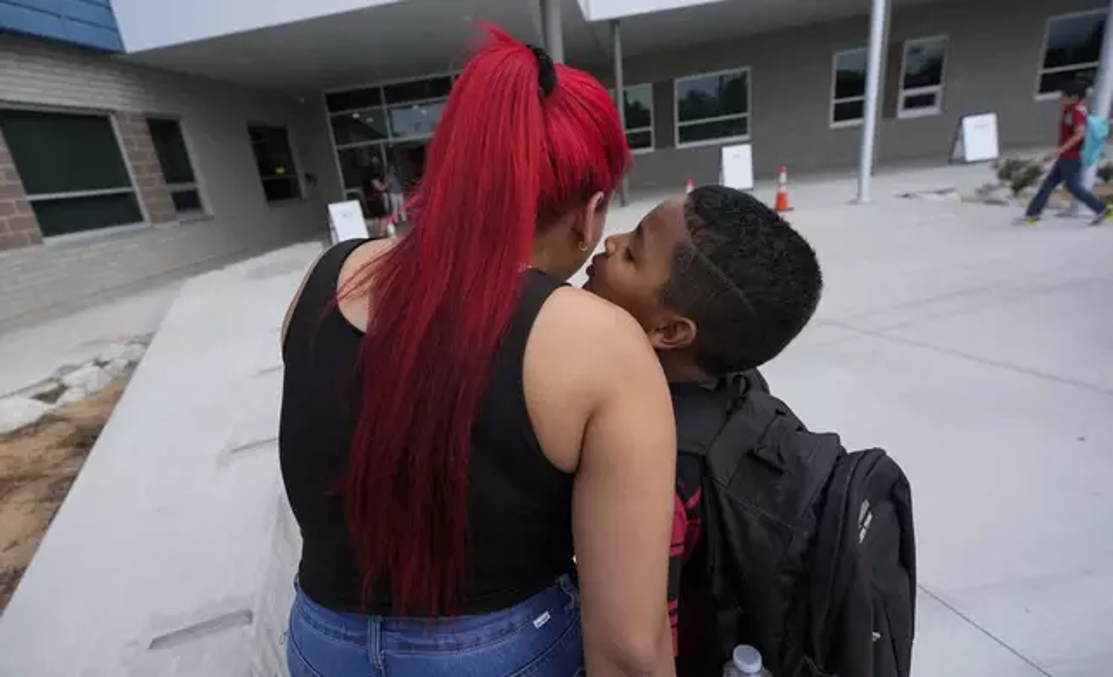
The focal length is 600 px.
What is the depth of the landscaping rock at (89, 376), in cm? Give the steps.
Edge pixels: (67, 388), (107, 368)
True size ~ 34.1 cm
Size in pixels = sqrt((107 - 67)**2 + (388 - 368)**2) = 45 px
Distance = focal length * true size / size in pixels = 600 * 34.1 / 45 = 454.7 cm
